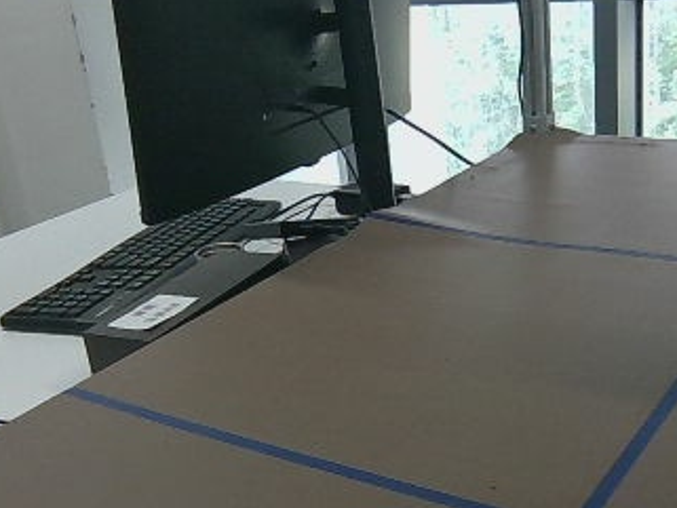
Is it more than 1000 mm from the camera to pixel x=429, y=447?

No.

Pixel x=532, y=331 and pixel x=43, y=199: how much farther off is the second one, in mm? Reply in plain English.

How much farther pixel x=43, y=199 is than pixel x=532, y=331 from the camera: 1517 mm.

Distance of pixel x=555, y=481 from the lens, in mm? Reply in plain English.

Seen from the camera, pixel x=555, y=481 lies at a depth of 540 mm.

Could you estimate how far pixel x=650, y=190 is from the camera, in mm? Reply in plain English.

From the lens, pixel x=650, y=190 is about 1010 mm away.

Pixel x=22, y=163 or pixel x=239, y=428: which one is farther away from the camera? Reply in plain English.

Of pixel x=22, y=163 and pixel x=239, y=428, the camera is farther from pixel x=22, y=163.

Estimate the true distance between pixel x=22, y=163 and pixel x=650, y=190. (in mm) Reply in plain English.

distance from pixel x=22, y=163 to pixel x=650, y=190 is roughly 1597 mm

